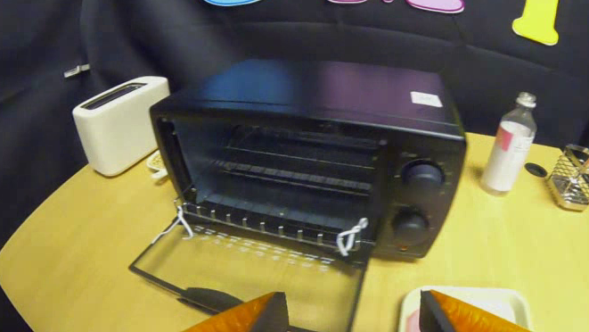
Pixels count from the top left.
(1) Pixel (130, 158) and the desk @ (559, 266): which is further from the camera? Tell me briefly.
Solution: Of pixel (130, 158) and the desk @ (559, 266), the more remote from the camera is pixel (130, 158).
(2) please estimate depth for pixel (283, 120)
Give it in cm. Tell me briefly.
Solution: Pixel (283, 120) lies at roughly 26.2 cm from the camera.
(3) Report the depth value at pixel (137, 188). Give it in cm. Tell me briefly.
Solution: Measured from the camera, pixel (137, 188) is 53.3 cm away.
